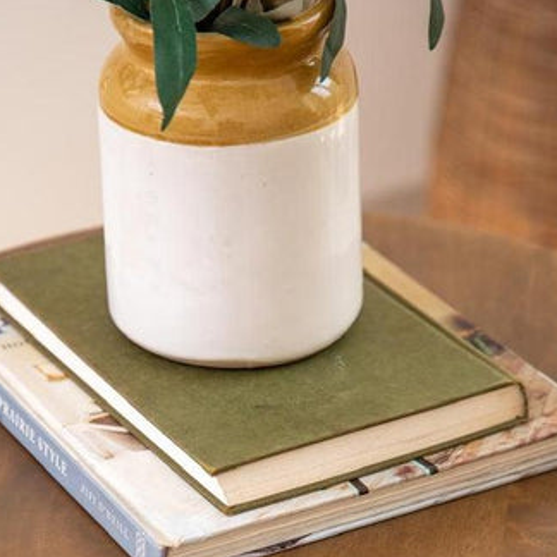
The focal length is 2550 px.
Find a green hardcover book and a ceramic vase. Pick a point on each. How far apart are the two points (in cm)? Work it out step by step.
Green hardcover book: pixel (263, 404), depth ≈ 141.9 cm
Ceramic vase: pixel (234, 193), depth ≈ 138.8 cm
Gap across the image ≈ 11.5 cm
Depth gap = 141.9 - 138.8 = 3.1 cm
Distance = sqrt(gap across the image^2 + depth gap^2) = sqrt(11.5^2 + 3.1^2) = 11.9 cm
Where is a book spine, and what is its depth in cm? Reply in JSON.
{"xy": [42, 447], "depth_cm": 144.0}
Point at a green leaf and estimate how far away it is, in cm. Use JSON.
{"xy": [172, 45], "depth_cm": 131.4}
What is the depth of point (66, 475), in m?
1.421
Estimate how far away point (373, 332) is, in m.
1.488
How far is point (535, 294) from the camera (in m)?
1.608
